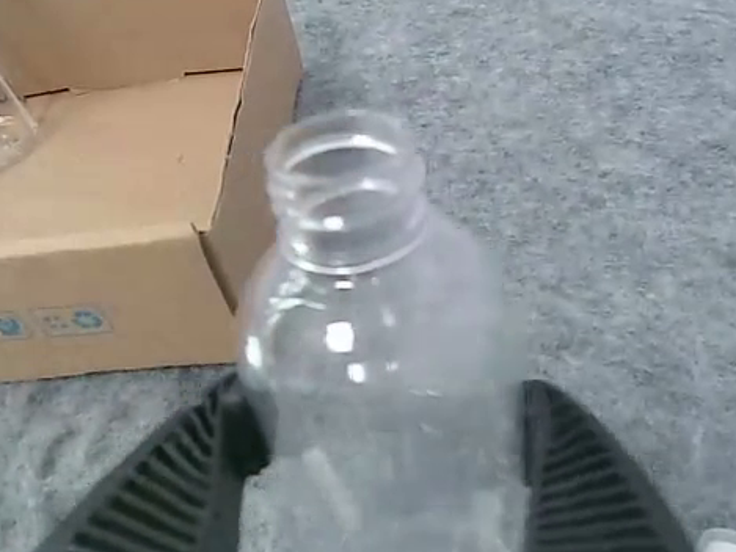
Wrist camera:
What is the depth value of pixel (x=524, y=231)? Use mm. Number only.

224

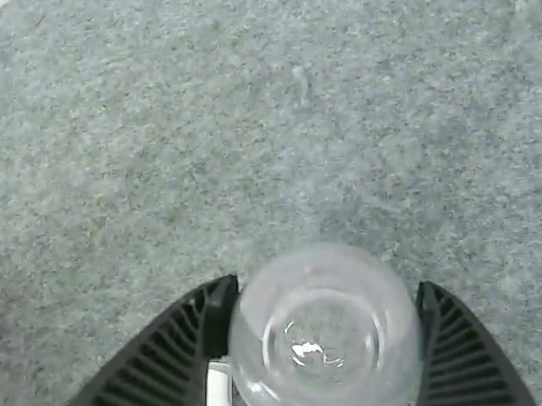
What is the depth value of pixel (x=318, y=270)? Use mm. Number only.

125

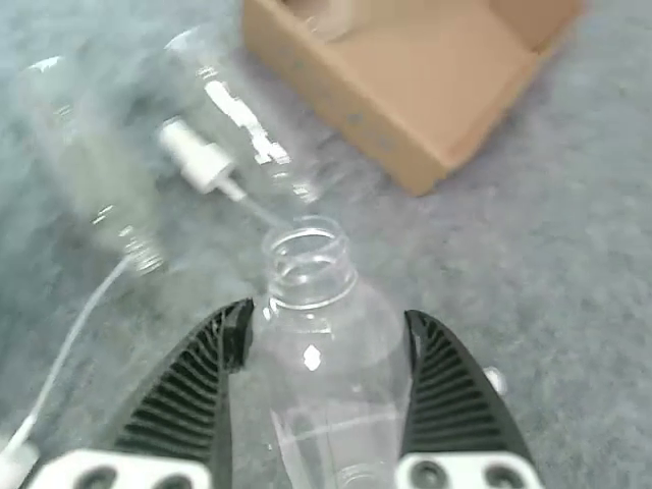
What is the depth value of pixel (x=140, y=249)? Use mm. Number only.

258

